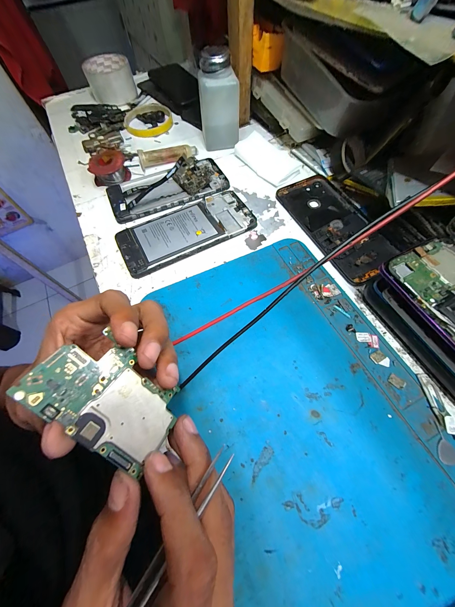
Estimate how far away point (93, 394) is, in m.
0.102
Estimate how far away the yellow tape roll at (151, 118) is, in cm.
39.2
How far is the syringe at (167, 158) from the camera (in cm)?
33.7
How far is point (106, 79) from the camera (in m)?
0.406
